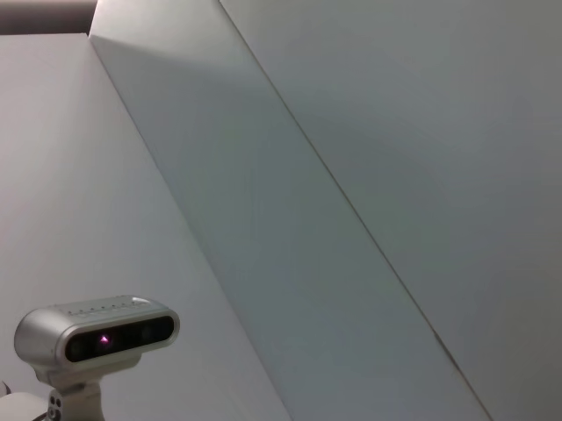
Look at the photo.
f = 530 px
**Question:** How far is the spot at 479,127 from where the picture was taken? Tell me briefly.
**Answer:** Maybe 55.0 cm.

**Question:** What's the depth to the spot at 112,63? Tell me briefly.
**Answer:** 110.9 cm.

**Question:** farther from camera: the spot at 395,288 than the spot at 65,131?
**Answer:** No.

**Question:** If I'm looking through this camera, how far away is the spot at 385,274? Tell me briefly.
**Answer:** Around 68.5 cm.

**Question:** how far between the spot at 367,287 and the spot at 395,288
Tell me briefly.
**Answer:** roughly 4.7 cm

